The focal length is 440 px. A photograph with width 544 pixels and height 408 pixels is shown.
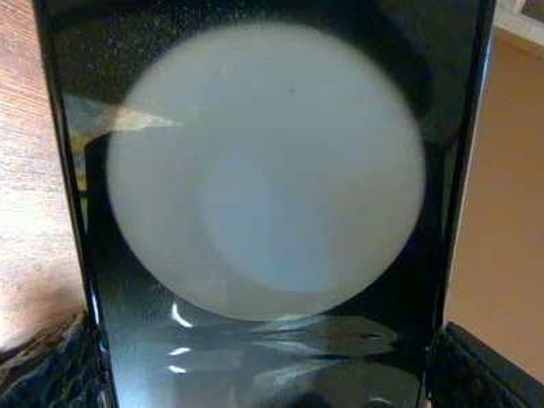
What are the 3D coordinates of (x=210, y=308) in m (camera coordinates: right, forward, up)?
(-0.012, 0.090, -0.021)

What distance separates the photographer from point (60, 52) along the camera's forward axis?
0.070 meters

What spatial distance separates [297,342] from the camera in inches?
3.69

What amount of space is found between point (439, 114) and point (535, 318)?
2.984 ft

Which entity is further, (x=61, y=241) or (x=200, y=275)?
(x=61, y=241)

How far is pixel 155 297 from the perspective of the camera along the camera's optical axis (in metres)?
0.089

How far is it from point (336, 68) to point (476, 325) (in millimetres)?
904

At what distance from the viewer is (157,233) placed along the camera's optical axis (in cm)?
8.3

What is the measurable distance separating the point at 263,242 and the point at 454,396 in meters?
0.044

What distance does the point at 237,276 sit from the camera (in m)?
0.087

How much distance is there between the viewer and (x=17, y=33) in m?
0.247

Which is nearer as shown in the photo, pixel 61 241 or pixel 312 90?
pixel 312 90

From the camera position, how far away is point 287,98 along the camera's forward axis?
0.074m

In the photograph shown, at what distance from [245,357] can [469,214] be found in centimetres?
85.8

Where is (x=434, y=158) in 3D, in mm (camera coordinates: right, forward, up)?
(29, 78, 8)

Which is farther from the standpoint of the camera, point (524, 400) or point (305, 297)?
point (305, 297)

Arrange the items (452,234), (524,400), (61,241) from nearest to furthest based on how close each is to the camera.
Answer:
(524,400)
(452,234)
(61,241)

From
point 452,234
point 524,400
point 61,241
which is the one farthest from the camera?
point 61,241

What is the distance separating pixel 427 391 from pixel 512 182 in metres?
0.873

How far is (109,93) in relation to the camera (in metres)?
0.073

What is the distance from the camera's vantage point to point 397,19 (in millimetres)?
69

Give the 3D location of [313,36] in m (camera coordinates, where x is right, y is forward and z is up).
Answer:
(0.007, 0.070, 0.027)

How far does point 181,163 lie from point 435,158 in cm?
4.5
